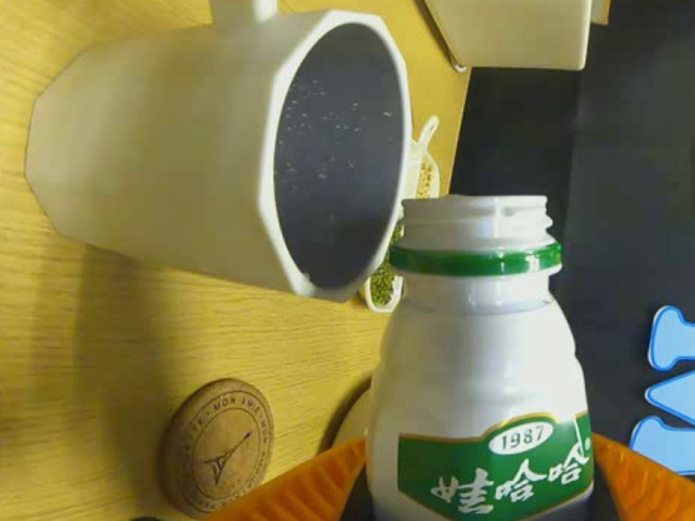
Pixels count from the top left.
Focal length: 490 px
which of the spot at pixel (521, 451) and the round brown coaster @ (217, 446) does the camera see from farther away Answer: The round brown coaster @ (217, 446).
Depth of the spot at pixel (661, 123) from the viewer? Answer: Around 56.4cm.
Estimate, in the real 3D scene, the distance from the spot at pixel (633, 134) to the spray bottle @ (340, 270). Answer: Not visible.
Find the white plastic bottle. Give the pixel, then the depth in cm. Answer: (484, 408), 8.8cm
